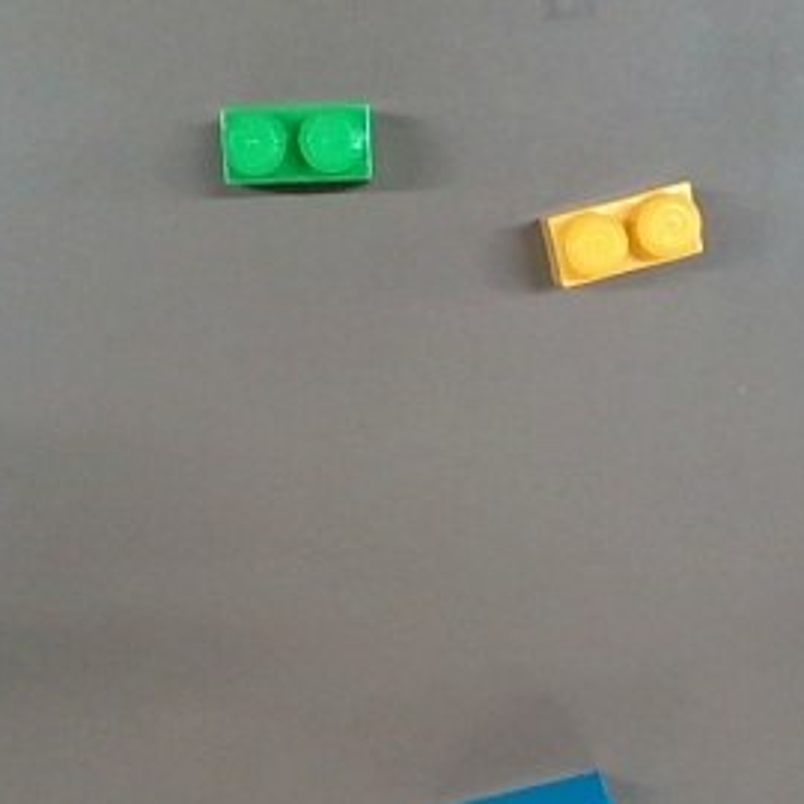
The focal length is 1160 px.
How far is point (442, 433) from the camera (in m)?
0.549
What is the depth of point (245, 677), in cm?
57.8
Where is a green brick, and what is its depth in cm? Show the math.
Location: (278, 144)
Opposite edges: (224, 144), (370, 144)
Size in pixels = 370 - 224 = 146 px
Real size: about 5.9 cm
Distance = focal length * real size / size in pixels = 1160 * 5.9 / 146 = 46.9 cm
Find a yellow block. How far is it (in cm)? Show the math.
Location: (626, 233)
Opposite edges: (547, 255), (700, 215)
Size in pixels = sqrt((700 - 547)^2 + (255 - 215)^2) = 158 px
Real size: about 6.5 cm
Distance = focal length * real size / size in pixels = 1160 * 6.5 / 158 = 47.7 cm
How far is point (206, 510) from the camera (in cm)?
55.8
